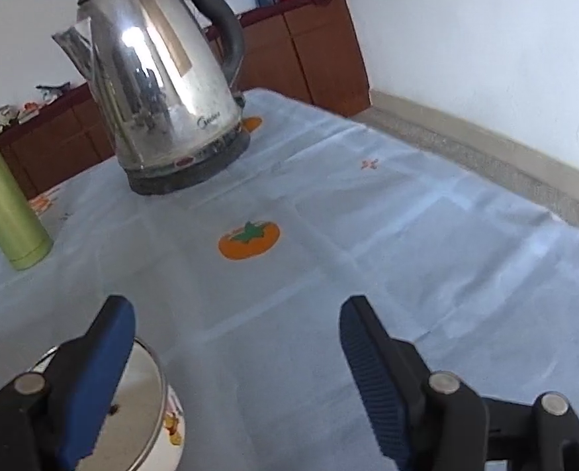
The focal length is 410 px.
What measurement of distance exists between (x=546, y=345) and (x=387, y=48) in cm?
215.1

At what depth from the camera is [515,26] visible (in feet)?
3.889

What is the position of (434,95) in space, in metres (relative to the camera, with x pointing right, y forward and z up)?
(0.745, 1.862, 0.677)

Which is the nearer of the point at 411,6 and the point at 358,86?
the point at 411,6

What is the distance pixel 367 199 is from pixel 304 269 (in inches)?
3.29

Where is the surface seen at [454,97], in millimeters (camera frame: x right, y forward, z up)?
(798, 1734, 626)

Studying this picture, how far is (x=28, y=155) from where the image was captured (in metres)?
1.781

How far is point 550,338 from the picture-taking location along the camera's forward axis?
0.176 m

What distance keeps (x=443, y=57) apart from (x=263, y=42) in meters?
0.957

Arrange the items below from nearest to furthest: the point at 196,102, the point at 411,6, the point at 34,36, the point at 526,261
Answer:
the point at 526,261 < the point at 196,102 < the point at 411,6 < the point at 34,36

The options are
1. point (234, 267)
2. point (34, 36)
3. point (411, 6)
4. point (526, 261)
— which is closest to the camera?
point (526, 261)

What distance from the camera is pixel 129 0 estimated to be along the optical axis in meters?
0.338

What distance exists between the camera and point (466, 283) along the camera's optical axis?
0.224 m

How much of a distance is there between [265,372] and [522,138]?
1.664 meters

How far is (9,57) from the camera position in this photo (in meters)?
1.777

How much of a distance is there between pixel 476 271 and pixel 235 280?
0.162 m

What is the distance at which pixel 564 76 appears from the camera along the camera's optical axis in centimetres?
110.8

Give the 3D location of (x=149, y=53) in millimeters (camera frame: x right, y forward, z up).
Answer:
(-141, 369, 186)

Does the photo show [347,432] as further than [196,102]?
No

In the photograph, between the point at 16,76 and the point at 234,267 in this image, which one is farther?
the point at 16,76

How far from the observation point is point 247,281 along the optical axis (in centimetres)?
28.1

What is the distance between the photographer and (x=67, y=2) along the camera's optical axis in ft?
5.858

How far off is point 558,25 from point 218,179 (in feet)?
4.320
